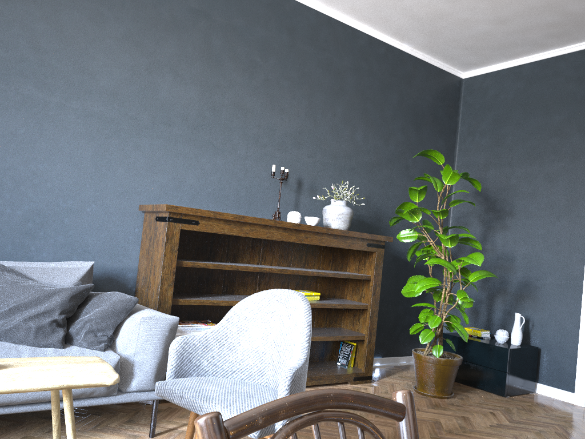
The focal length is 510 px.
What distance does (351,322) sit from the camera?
4230 millimetres

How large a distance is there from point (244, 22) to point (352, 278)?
208 cm

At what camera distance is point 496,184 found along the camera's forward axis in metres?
4.85

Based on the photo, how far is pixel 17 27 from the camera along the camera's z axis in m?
2.87

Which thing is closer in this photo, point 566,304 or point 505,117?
point 566,304

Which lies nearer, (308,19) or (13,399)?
(13,399)

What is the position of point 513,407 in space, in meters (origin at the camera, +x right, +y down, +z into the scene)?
(1.63, 1.33, 3.75)

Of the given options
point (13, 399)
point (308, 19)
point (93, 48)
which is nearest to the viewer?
point (13, 399)

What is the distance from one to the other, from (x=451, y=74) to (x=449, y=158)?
33.6 inches

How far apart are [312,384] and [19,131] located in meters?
2.52

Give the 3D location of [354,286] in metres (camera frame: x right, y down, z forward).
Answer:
(0.52, 0.49, 4.25)

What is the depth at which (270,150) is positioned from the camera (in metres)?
3.90

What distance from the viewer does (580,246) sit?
4.17 meters

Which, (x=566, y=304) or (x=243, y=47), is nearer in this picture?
(x=243, y=47)

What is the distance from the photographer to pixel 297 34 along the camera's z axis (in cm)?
403

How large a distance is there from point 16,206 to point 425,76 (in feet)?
12.4

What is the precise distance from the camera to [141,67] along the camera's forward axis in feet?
10.8

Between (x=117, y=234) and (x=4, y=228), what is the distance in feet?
2.07

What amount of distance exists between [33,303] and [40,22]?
1.67m

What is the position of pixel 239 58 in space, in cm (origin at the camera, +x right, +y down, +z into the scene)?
(-39, -124, 372)

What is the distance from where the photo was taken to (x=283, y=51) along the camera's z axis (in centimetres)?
395

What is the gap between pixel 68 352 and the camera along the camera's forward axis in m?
2.31

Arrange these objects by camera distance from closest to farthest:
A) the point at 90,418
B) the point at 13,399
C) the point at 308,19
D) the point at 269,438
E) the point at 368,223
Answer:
the point at 269,438, the point at 13,399, the point at 90,418, the point at 308,19, the point at 368,223
